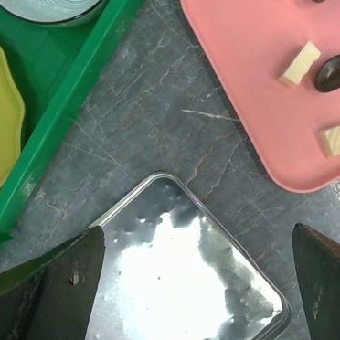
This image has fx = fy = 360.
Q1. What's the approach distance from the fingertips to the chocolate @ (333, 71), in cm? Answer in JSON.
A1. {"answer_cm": 17.9}

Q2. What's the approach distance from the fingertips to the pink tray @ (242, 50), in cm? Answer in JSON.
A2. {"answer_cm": 21.1}

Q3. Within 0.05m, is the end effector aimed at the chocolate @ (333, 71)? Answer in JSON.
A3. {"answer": false}

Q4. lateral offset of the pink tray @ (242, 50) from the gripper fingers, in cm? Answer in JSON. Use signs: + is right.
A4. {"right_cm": 3.8}

